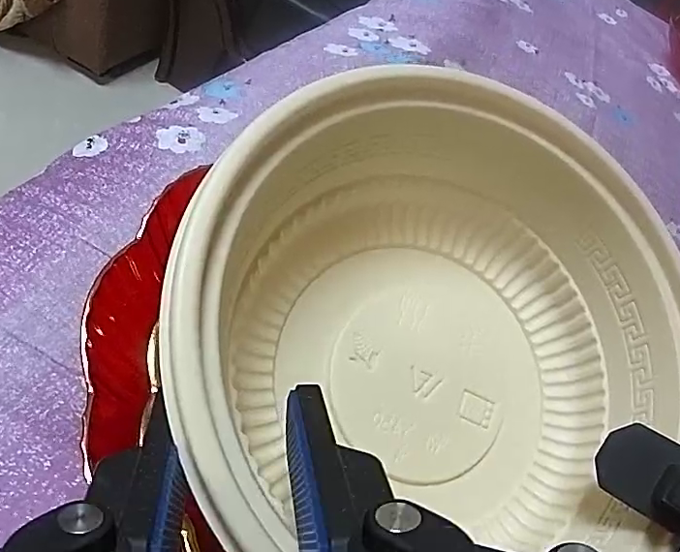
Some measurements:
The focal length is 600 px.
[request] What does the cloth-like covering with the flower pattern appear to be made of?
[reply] It appears to be made of woven fabric.
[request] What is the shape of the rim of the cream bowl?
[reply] Round
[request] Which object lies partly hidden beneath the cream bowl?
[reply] A red dish with a scalloped edge
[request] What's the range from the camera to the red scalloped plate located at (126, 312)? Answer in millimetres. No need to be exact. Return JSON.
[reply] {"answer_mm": 155}
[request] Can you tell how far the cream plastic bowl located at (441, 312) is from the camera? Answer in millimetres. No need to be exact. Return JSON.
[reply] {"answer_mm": 171}
